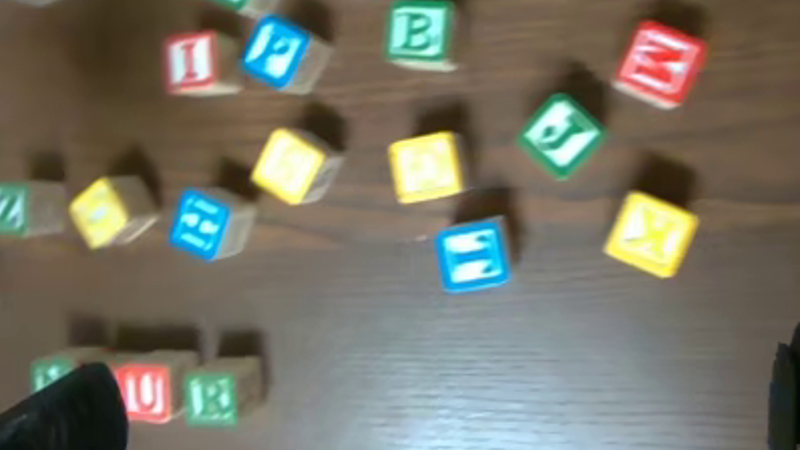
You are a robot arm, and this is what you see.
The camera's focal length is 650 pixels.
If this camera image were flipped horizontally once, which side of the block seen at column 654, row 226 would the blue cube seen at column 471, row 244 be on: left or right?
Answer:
right
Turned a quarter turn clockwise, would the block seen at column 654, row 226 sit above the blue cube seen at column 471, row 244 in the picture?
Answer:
no
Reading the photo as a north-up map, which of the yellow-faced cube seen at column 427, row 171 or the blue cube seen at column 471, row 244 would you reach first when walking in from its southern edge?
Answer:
the blue cube
